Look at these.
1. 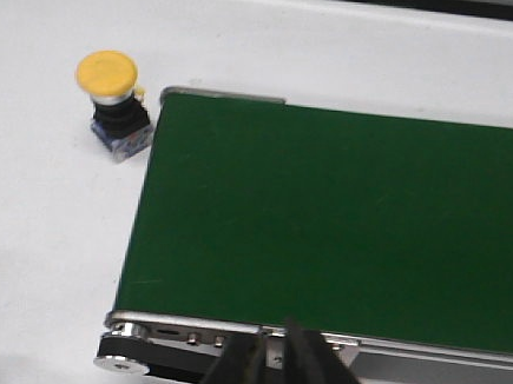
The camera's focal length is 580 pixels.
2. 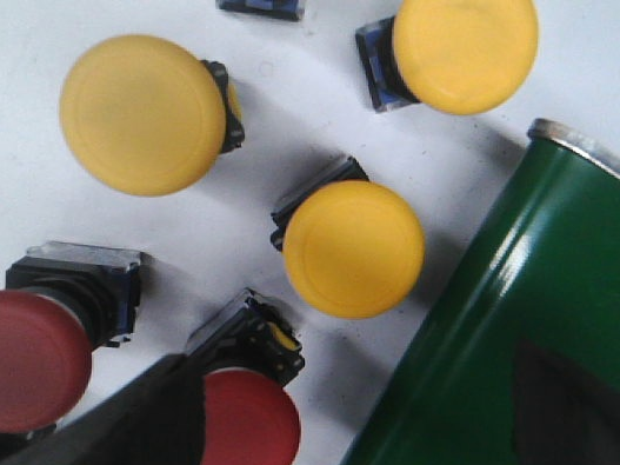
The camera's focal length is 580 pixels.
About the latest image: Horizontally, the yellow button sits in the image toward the left.
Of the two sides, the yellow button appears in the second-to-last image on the left.
